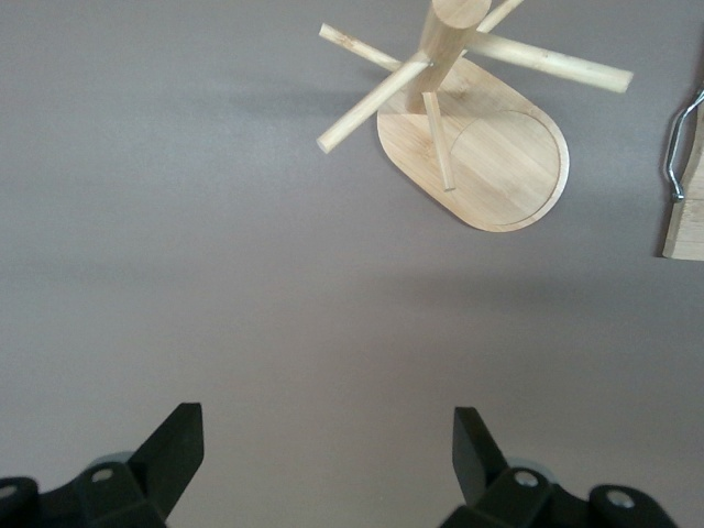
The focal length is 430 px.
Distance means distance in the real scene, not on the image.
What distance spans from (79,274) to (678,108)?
70.4 centimetres

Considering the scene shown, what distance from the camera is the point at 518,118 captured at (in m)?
0.44

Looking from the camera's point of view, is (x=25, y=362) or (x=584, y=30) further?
(x=25, y=362)

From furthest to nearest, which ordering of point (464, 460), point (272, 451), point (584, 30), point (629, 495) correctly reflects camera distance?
point (272, 451)
point (584, 30)
point (464, 460)
point (629, 495)

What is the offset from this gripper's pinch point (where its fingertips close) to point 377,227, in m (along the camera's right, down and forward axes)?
(0.036, -0.110, 0.324)

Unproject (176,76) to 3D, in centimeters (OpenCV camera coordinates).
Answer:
(-19.6, -21.1, 46.3)

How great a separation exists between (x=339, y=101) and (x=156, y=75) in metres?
0.20

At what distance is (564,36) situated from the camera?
43.4cm

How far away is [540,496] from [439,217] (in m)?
0.40

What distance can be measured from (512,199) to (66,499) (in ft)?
1.49

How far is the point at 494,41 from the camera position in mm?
206

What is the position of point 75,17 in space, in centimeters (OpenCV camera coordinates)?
(-30.1, -27.1, 45.5)

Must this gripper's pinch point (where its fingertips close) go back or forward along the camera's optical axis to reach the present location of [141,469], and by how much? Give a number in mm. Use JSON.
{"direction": "back", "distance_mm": 50}

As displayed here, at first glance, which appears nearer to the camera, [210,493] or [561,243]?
[561,243]

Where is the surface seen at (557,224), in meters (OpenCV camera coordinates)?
(0.226, -0.049, 0.476)

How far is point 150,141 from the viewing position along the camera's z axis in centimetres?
48.1

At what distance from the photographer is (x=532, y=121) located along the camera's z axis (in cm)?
44.4

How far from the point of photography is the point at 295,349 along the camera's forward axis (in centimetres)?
52.8

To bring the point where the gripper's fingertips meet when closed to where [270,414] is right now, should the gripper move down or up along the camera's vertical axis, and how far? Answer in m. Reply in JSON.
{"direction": "down", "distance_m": 0.126}

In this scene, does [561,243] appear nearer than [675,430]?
Yes

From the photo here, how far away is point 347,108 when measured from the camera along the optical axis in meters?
0.46

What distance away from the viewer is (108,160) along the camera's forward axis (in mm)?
488

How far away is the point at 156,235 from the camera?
505 mm

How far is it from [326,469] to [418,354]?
20.4 centimetres

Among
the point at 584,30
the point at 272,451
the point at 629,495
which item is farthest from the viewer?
the point at 272,451

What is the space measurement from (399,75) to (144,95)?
1.191 feet

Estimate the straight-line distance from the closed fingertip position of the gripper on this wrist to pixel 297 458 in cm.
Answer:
44.7
